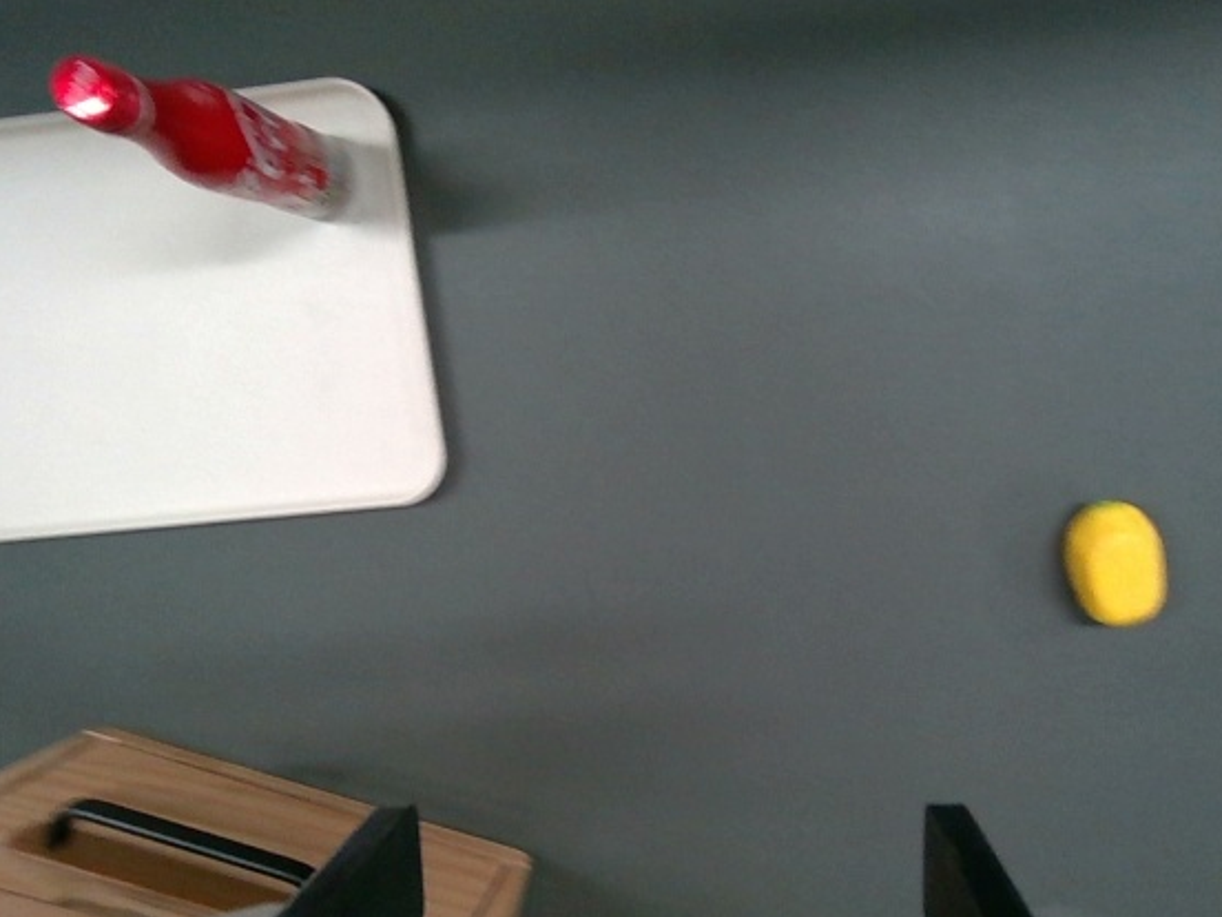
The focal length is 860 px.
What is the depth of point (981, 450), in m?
0.552
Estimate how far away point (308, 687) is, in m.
0.600
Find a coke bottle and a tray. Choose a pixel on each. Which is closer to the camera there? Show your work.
Coke bottle: pixel (211, 134), depth ≈ 40.7 cm
Tray: pixel (195, 373), depth ≈ 56.4 cm
Comparison: 40.7 < 56.4
Closer: coke bottle
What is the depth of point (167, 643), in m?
0.599
